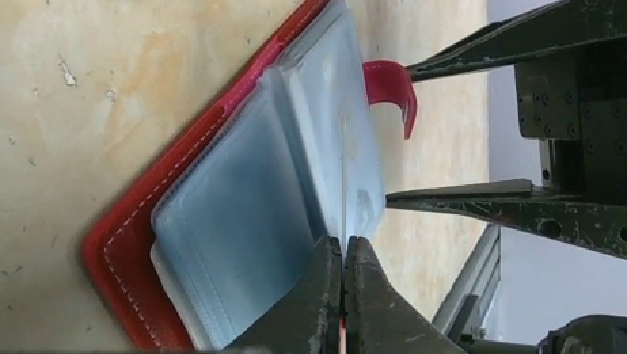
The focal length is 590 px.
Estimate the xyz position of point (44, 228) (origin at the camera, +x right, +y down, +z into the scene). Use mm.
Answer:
(-52, 10, 115)

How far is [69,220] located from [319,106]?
0.104m

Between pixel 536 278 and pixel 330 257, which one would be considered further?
pixel 536 278

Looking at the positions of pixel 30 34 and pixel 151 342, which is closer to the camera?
pixel 30 34

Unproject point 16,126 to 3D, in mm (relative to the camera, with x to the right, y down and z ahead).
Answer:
(-54, -9, 109)

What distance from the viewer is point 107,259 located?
12.6cm

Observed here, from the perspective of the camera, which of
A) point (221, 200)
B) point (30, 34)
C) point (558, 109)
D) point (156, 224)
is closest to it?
point (30, 34)

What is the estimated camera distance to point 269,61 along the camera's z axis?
0.613ft

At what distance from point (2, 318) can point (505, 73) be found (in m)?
0.684

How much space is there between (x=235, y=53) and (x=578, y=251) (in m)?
0.653

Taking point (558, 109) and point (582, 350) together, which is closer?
point (558, 109)

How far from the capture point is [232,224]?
164 mm

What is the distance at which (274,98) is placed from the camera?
0.599 ft

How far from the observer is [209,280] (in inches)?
6.07

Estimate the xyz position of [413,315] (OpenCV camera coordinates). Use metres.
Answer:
(0.016, 0.022, 0.092)

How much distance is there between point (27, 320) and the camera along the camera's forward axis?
0.112m

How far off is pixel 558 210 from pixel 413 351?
17.8cm

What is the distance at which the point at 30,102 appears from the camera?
111 millimetres

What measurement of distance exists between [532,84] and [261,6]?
5.98 inches

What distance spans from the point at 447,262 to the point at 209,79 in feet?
1.097

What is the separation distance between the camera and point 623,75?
8.75 inches

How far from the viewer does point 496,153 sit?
2.341 feet

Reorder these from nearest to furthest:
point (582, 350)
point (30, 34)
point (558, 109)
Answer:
point (30, 34) → point (558, 109) → point (582, 350)
